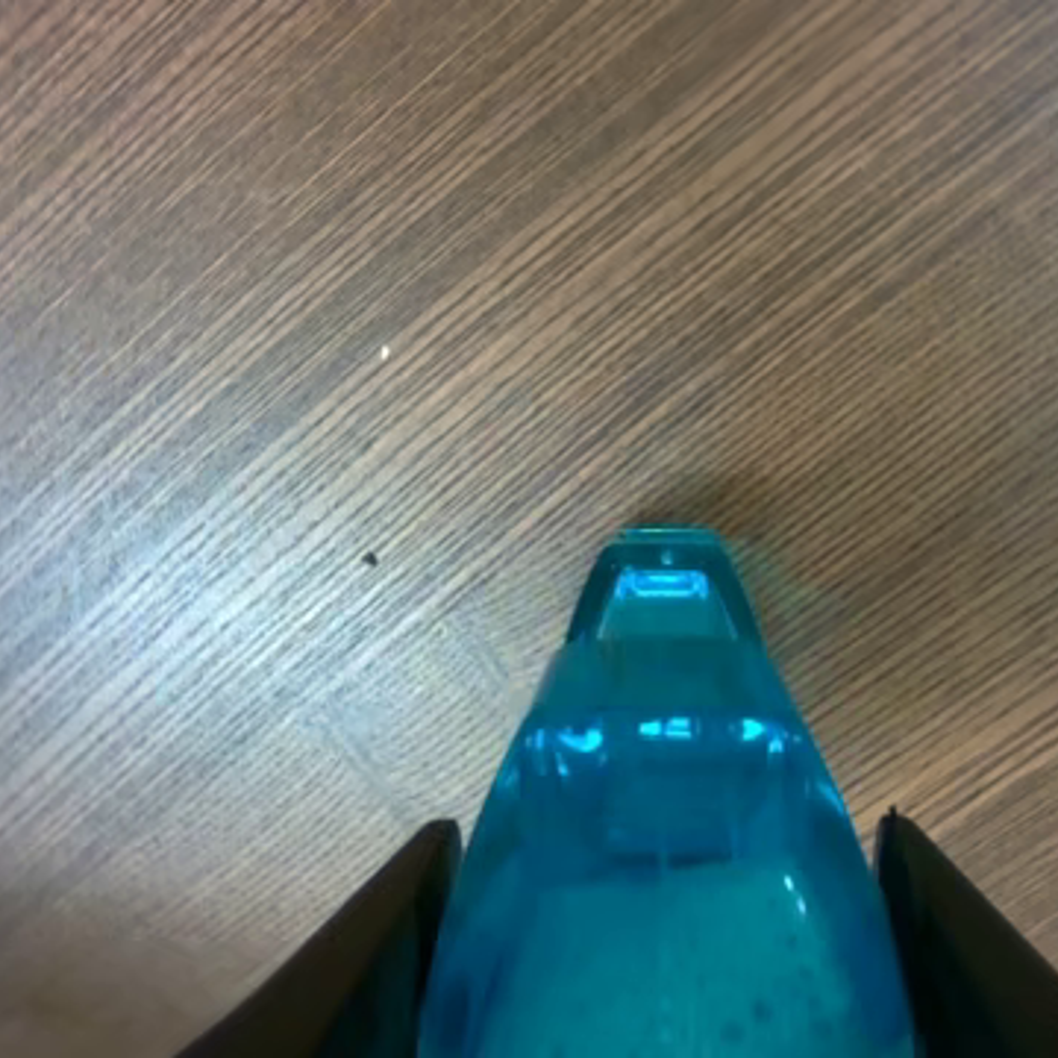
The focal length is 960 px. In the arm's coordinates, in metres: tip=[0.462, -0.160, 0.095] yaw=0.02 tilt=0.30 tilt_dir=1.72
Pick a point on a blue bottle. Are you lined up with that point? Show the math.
Blue bottle: at (662, 921)
Going straight down, the gripper lands at: (664, 868)
Error right in the image ≈ 0.000 m
Error up in the image ≈ 0.006 m (as if seen from straight overhead; perspective puts the point's pixel below the landing spot)
Image right, in the arm's axes = (cos(yaw), sin(yaw)) = (cos(0.02), sin(0.02)) = (1.000, 0.020)
Image up, in the arm's axes = (-sin(yaw), cos(yaw)) = (-0.020, 1.000)
Move = error right · image right + error up · image up = 0.000 · (1.000, 0.020) + 0.006 · (-0.020, 1.000) = (0.000, 0.006) m
Target = tip + move = (0.462, -0.160) + (0.000, 0.006) = (0.462, -0.154) m
Length of the move = √(0.000² + 0.006²) = 0.006 m
Lined up (within 0.02 m)? 0.006 < 0.02, so yes
